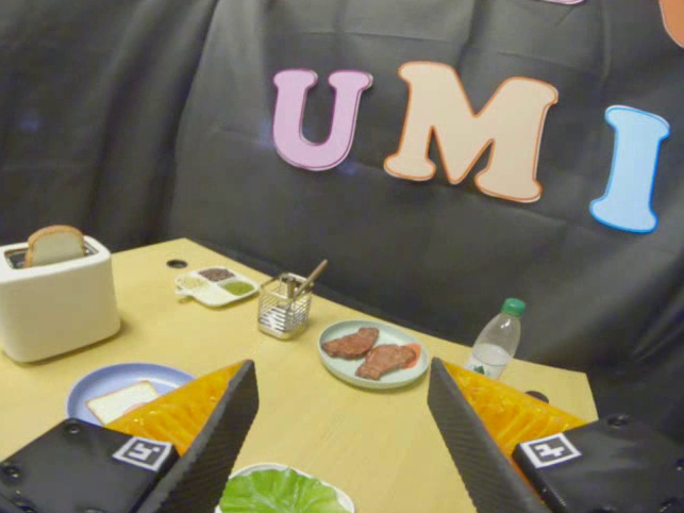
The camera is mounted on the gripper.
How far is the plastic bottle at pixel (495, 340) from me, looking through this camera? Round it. About 0.45 metres.
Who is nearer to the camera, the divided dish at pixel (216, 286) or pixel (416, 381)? Pixel (416, 381).
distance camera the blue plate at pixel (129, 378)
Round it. About 0.41 metres.
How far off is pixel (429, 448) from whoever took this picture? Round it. About 0.41 metres.
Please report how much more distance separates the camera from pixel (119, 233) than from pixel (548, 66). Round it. About 0.44 metres.
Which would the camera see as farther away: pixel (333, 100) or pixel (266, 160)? Pixel (266, 160).
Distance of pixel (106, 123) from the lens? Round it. About 0.82 metres.
